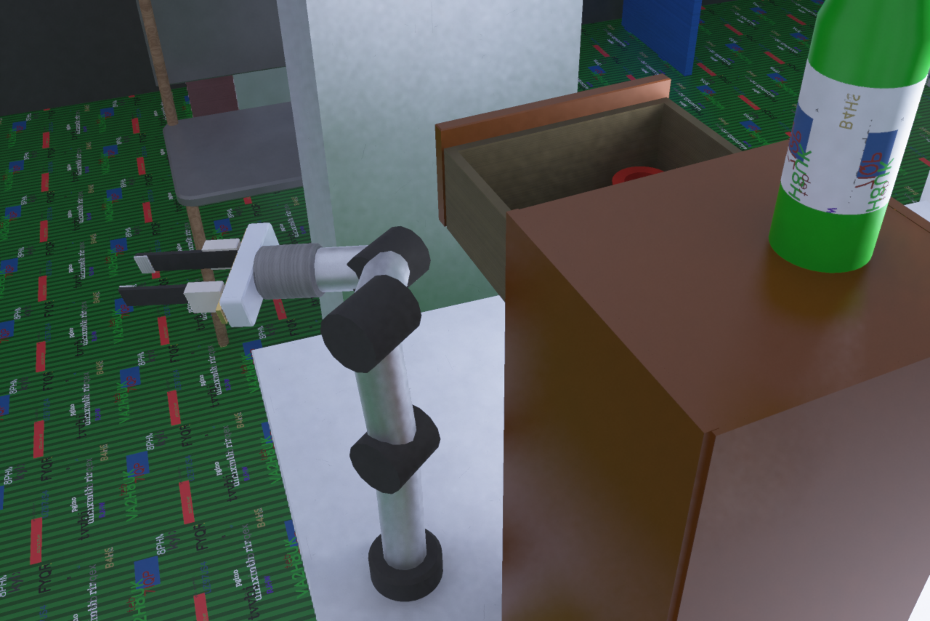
1. depth from camera for the surface at column 442, row 607
Roughly 963 millimetres.
2. how far is it the surface at column 766, row 2 to the surface at column 653, row 166
Roughly 3937 millimetres.
3. Is the surface at column 302, row 601 further away from the camera than the surface at column 653, row 166? Answer yes or no.
Yes.
